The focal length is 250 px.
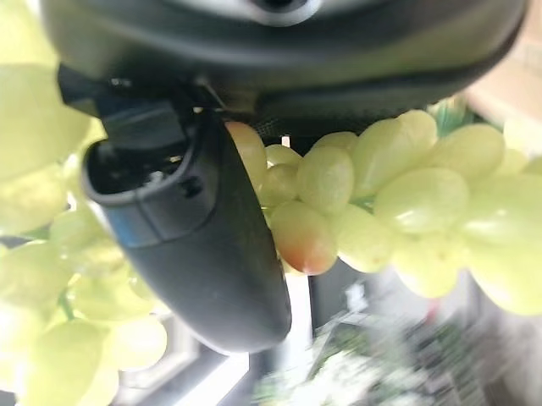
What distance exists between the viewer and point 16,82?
0.063 m

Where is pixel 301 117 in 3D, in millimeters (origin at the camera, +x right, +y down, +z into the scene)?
(9, -25, 69)

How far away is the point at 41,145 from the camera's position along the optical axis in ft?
0.231

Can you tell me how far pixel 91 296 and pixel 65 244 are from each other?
0.021 meters

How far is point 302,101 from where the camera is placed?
61mm

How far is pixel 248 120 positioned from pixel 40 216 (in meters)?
0.074

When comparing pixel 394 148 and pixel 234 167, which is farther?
pixel 394 148

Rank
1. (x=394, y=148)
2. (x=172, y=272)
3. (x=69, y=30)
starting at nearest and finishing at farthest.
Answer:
(x=69, y=30) < (x=172, y=272) < (x=394, y=148)

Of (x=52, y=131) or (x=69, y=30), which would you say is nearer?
(x=69, y=30)

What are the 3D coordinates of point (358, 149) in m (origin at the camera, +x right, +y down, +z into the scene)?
(0.034, -0.024, 0.098)

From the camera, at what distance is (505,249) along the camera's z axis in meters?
0.087

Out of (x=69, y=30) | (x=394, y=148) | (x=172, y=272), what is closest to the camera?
(x=69, y=30)

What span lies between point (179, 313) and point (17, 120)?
0.217ft

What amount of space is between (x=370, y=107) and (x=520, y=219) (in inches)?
2.59

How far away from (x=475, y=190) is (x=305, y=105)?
75 mm

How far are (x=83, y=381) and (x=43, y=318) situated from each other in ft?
0.084

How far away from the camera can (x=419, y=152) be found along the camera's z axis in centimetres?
9.8

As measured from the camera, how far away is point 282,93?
0.188 ft

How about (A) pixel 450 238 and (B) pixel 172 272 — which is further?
(A) pixel 450 238

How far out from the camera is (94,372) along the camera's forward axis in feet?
0.292

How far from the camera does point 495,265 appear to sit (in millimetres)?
89

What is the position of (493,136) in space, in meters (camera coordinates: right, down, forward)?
(0.084, -0.028, 0.094)

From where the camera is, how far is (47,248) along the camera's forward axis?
8.5cm
